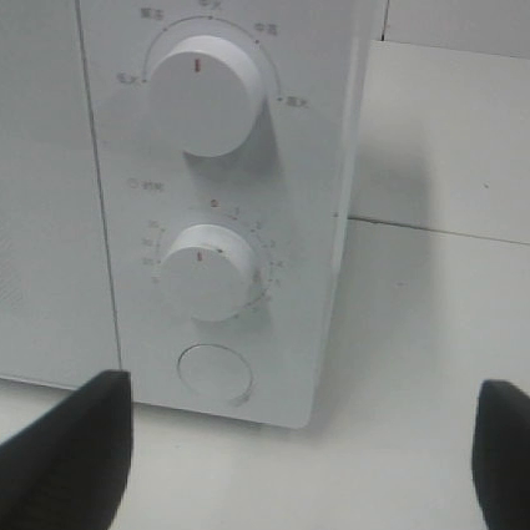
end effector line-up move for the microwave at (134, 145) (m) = 0.064 to the left, then 0.027 up
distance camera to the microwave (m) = 0.237
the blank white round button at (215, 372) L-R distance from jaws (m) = 0.042 to the left
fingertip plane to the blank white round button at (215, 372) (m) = 0.153
